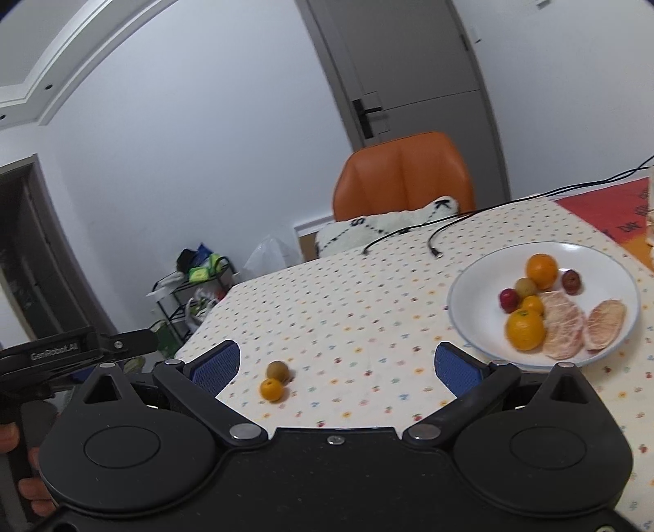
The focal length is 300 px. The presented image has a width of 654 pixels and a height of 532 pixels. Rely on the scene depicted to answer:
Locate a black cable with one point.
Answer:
(435, 251)

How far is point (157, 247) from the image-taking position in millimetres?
2022

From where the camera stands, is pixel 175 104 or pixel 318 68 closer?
pixel 318 68

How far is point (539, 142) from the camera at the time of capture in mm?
1096

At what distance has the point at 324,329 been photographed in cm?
40.0

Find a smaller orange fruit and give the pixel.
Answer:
(532, 305)

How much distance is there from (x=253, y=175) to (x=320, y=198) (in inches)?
17.42

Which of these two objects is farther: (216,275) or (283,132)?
(216,275)

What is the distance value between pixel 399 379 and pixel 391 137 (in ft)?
5.242

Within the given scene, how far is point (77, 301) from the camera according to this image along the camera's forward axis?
6.657 ft

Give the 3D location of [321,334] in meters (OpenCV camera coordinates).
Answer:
(-0.019, 0.083, 0.390)

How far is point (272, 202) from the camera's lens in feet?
6.007

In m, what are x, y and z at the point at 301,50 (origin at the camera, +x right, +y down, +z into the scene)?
(-0.199, -1.258, 1.417)

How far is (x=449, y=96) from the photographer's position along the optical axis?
1463 millimetres

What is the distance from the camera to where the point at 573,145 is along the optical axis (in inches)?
33.41

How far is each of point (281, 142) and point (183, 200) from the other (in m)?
0.788

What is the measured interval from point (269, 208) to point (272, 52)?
983 mm

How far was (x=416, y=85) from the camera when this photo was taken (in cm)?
145.6

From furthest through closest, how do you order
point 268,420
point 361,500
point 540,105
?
1. point 540,105
2. point 268,420
3. point 361,500

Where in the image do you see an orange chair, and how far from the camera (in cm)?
(403, 176), 96.4 cm

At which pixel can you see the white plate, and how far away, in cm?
[482,287], 31.9 cm
